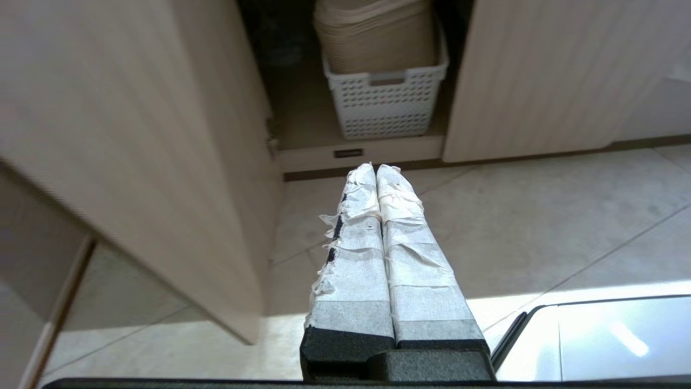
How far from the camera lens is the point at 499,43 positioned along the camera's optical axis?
0.614 metres

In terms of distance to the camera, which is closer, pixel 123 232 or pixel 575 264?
pixel 123 232

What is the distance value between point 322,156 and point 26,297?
679 millimetres

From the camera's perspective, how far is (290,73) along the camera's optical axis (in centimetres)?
110.2

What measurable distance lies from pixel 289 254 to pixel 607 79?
766 millimetres

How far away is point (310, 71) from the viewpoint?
1093mm

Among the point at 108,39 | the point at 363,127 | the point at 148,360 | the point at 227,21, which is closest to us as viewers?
the point at 108,39

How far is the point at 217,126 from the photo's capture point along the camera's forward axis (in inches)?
21.35

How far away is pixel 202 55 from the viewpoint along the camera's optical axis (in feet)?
1.649

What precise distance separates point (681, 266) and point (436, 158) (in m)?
0.560

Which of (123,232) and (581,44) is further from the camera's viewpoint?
(581,44)

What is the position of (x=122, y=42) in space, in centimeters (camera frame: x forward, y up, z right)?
(35.4, 15.9, -22.6)

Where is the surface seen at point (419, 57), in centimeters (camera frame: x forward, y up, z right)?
(76.3, 30.8, 16.3)

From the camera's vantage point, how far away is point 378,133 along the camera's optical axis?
892 mm

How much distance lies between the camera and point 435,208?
0.867 m

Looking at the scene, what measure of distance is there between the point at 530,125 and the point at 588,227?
0.888ft

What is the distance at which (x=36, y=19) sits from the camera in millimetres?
273

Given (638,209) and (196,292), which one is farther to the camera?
(638,209)

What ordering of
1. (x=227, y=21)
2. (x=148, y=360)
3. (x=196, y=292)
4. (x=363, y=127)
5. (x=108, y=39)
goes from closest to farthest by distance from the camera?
(x=108, y=39) < (x=196, y=292) < (x=227, y=21) < (x=148, y=360) < (x=363, y=127)

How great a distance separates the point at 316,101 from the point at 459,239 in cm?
54.6

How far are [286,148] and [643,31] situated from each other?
0.754 m

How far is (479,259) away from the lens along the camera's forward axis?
0.782 metres

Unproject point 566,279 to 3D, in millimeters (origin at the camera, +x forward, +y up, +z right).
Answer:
(735, -171, 468)
